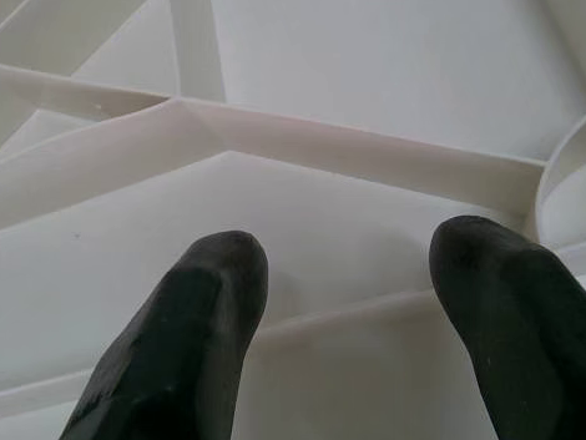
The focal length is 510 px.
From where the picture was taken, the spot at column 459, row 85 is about 133 mm away.
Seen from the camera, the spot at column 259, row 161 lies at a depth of 147 mm.
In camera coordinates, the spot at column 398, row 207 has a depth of 129 mm.
